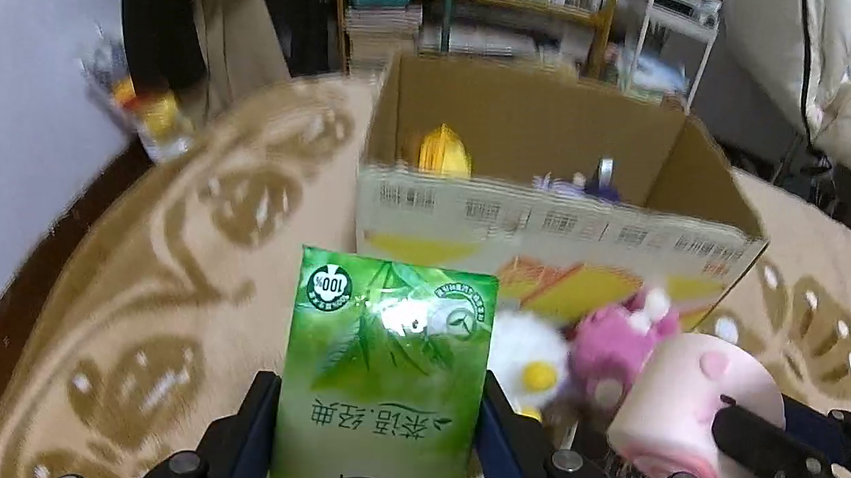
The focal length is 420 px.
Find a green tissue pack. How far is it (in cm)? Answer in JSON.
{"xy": [384, 393], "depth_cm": 9.8}
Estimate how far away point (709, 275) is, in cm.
19.0
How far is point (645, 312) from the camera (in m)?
0.203
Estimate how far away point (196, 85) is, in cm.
89.0
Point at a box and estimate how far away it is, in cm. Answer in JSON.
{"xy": [551, 223], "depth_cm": 18.3}
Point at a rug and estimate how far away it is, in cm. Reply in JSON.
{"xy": [109, 372], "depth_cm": 24.6}
